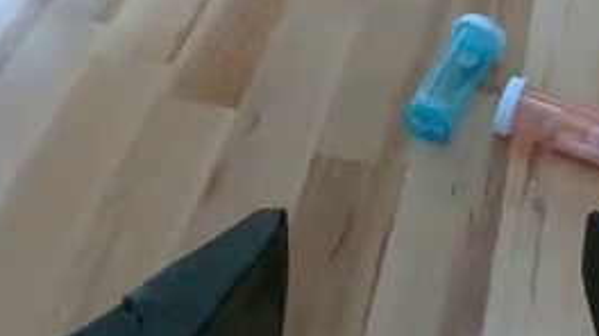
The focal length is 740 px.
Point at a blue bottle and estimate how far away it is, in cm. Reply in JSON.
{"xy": [466, 60], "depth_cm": 35.0}
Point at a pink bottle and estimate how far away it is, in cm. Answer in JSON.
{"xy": [563, 126], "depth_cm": 32.1}
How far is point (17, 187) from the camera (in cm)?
33.7
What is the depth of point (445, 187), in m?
0.323
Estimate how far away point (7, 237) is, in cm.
32.1
